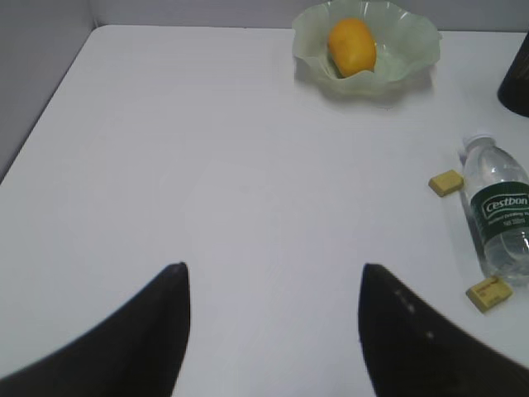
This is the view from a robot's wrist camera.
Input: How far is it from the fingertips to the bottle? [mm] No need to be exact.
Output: 353
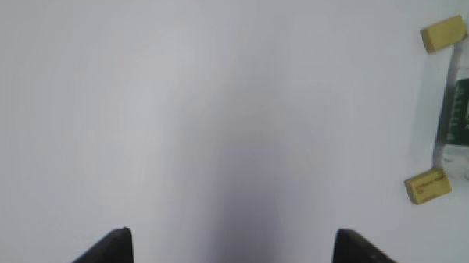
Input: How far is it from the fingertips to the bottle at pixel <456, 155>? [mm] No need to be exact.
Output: 269
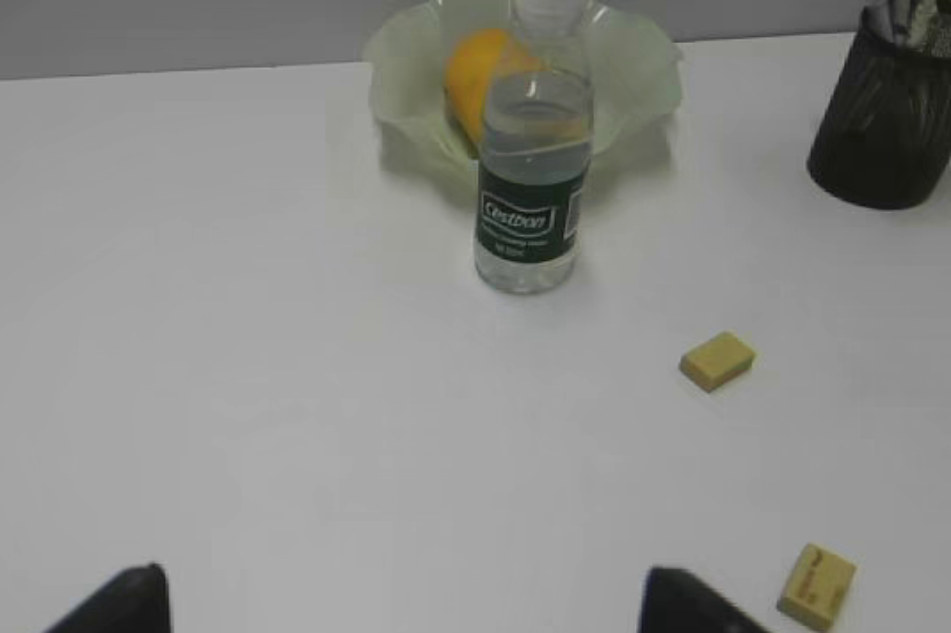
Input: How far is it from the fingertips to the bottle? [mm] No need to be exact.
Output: 360
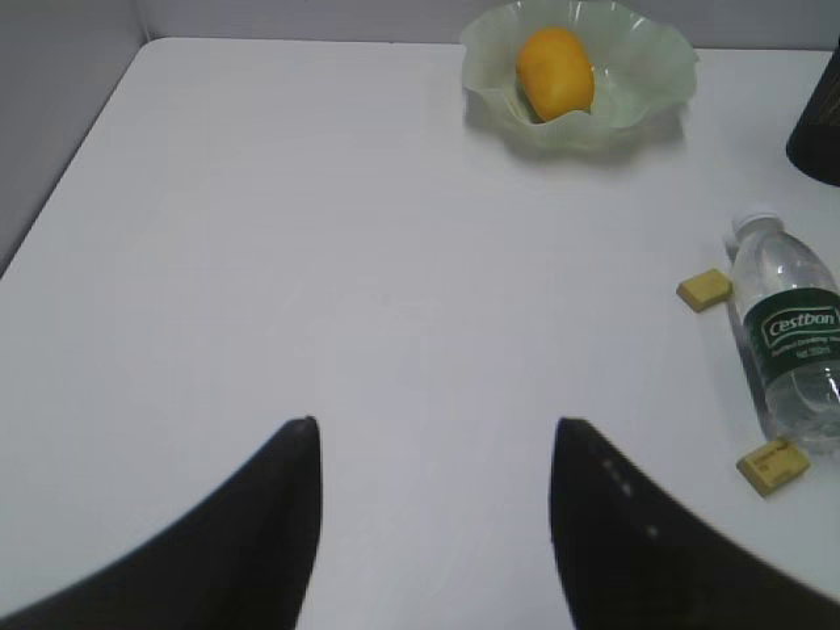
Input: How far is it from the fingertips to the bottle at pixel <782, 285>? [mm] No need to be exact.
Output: 354
